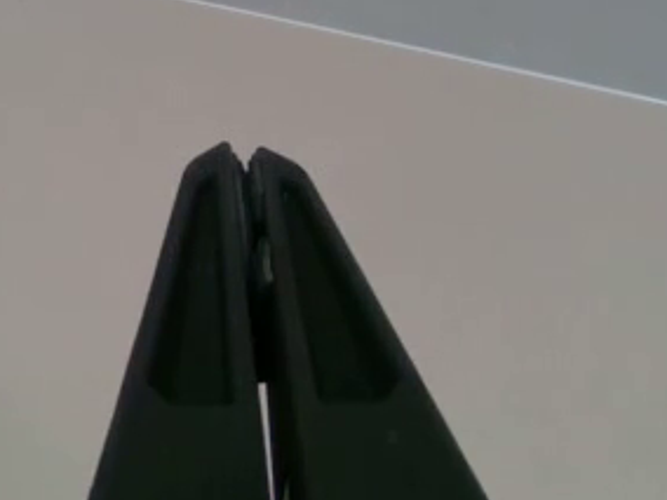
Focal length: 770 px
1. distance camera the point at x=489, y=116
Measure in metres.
about 0.531 metres
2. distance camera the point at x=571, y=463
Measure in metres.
about 0.342 metres
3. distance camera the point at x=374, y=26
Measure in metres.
about 0.709 metres
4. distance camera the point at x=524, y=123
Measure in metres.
about 0.534 metres
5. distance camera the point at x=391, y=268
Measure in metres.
about 0.403 metres
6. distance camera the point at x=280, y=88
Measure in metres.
about 0.510 metres
